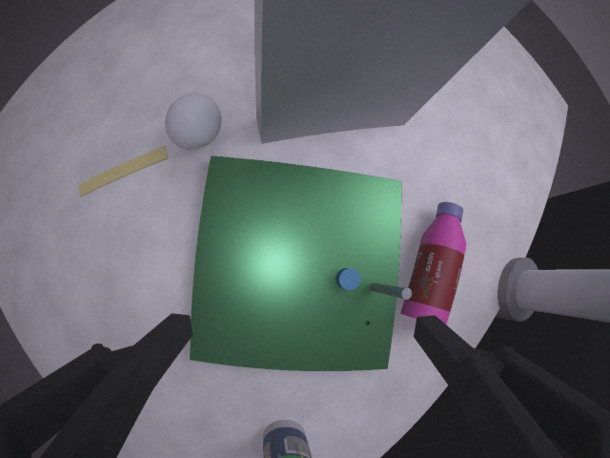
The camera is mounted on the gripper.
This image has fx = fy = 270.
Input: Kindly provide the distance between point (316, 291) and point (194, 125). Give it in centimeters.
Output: 18.6
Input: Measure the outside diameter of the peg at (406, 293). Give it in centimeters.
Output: 0.9
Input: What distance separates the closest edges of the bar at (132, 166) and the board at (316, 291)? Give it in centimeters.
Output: 5.2
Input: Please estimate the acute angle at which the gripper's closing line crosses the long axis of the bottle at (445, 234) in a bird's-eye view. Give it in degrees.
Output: 72
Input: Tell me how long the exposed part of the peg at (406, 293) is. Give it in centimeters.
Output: 6.6
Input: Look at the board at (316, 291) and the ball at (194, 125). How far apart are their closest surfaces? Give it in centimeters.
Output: 1.2
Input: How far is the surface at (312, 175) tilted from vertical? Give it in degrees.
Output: 90
